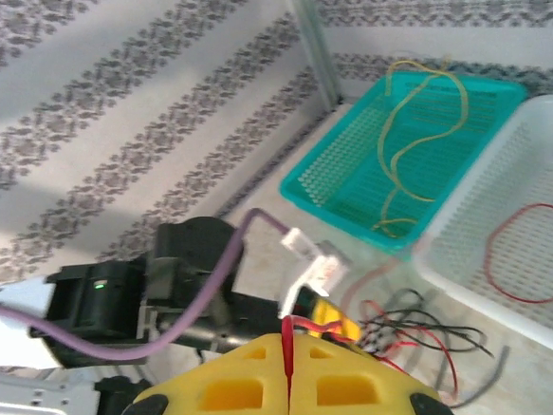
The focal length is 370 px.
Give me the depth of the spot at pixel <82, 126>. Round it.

64 centimeters

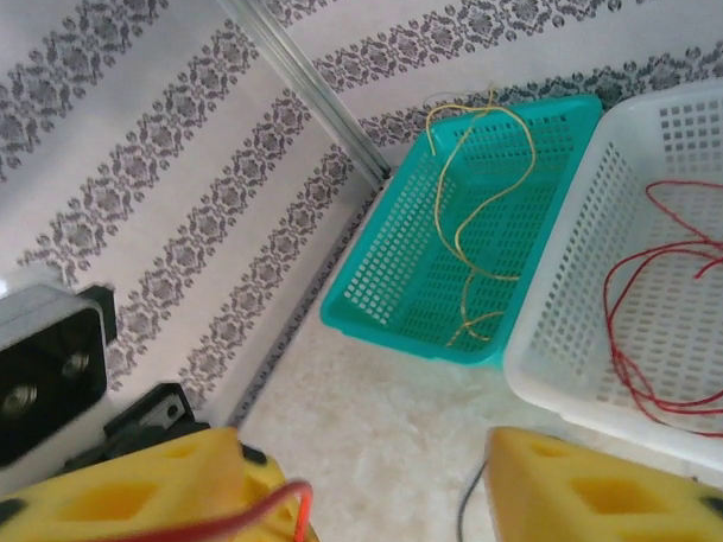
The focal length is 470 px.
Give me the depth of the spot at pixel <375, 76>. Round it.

74 centimeters

